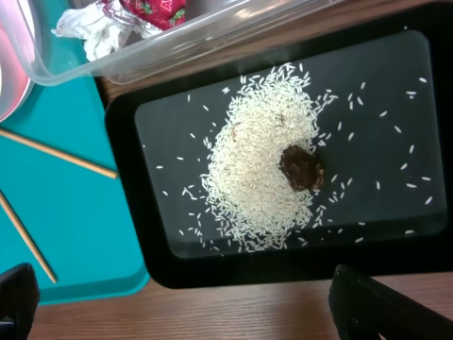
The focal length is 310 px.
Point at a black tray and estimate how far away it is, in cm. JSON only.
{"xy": [431, 32], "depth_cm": 21.9}
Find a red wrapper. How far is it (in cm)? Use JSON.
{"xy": [154, 15], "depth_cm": 21.8}
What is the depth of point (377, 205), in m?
0.259
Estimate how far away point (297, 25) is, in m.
0.246
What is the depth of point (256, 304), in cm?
31.7
